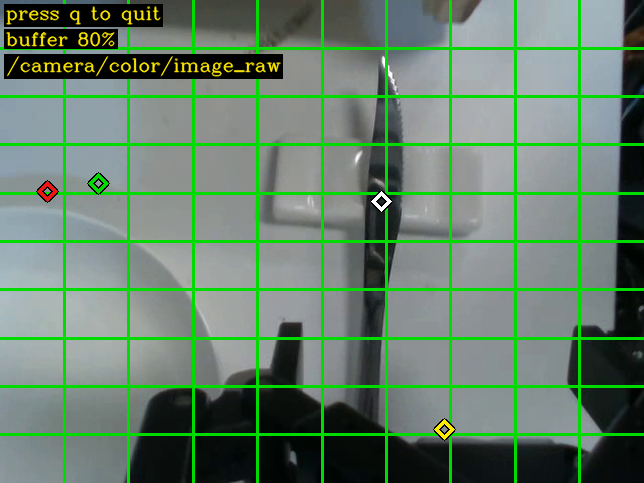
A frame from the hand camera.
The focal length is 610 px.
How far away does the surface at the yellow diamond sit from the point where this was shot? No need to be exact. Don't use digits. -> thirty centimetres
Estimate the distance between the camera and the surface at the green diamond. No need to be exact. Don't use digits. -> thirty centimetres
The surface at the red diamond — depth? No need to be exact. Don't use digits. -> twenty-nine centimetres
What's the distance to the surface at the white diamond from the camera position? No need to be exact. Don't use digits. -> twenty-nine centimetres
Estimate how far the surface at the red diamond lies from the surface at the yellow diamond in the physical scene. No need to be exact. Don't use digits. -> twenty-two centimetres
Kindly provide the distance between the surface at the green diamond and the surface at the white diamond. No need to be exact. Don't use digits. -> fourteen centimetres
